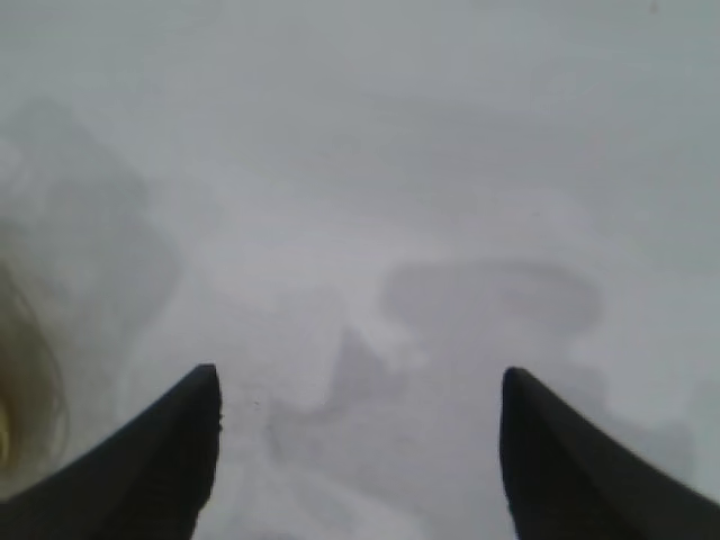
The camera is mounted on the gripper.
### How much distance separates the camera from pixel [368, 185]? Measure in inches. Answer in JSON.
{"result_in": 10.2}

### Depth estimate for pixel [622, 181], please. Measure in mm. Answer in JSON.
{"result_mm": 237}

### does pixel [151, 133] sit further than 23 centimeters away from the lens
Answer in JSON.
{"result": true}

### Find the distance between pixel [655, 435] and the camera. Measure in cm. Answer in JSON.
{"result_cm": 21.7}

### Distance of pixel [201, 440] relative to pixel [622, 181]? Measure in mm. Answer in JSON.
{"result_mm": 199}

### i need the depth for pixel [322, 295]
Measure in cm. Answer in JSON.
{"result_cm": 25.4}

